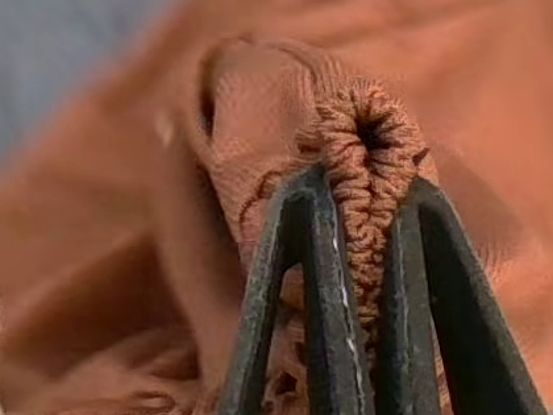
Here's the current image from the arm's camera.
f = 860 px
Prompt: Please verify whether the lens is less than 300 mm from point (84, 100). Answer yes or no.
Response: No.

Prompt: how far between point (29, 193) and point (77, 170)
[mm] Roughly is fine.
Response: 22

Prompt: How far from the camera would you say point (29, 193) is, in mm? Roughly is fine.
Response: 360

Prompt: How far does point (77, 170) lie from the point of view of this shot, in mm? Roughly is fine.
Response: 368

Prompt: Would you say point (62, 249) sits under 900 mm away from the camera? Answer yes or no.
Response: Yes.

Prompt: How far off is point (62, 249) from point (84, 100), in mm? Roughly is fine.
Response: 70

